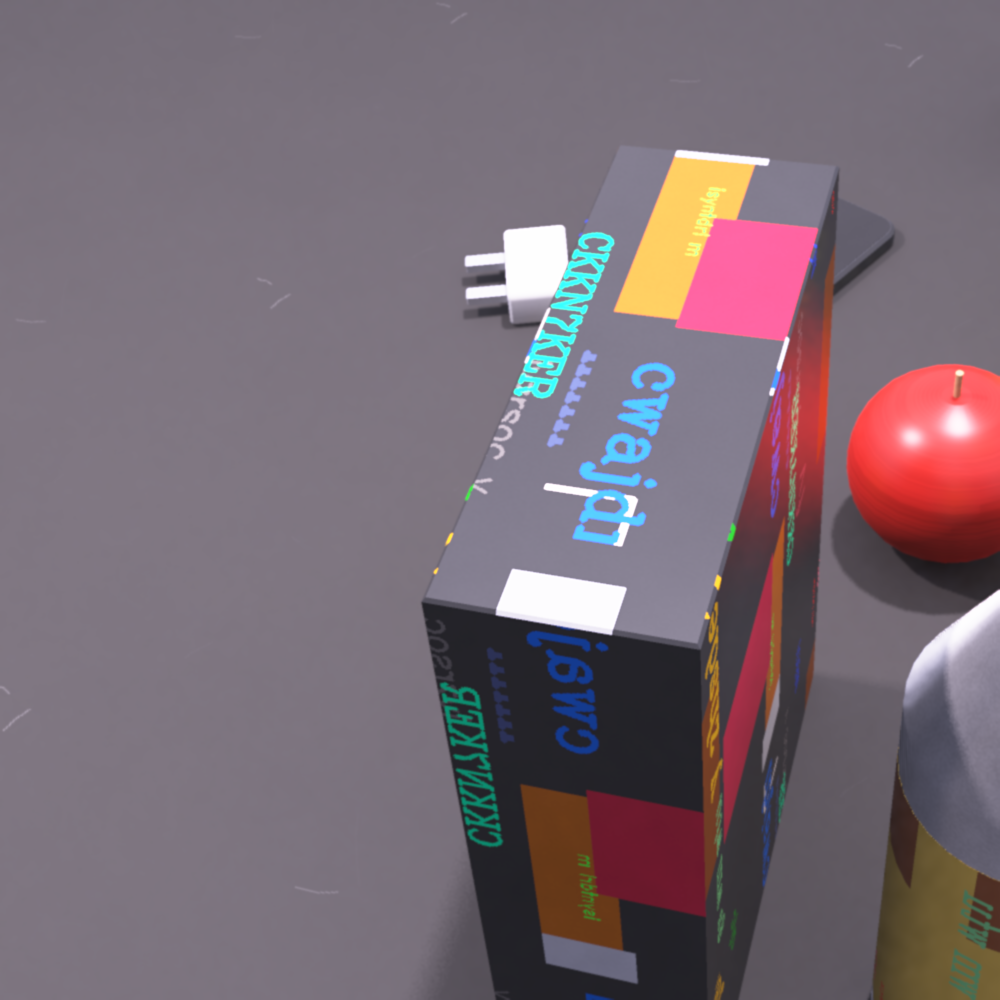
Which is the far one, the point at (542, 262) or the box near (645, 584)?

The point at (542, 262) lies farther out.

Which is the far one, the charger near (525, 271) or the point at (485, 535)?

The charger near (525, 271) lies farther out.

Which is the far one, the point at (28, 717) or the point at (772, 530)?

The point at (28, 717) lies farther out.

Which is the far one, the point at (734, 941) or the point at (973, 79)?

The point at (973, 79) lies farther out.

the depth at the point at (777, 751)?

Roughly 53.0cm from the viewpoint.

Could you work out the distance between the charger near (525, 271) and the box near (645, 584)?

About 40.0cm, straight-line.

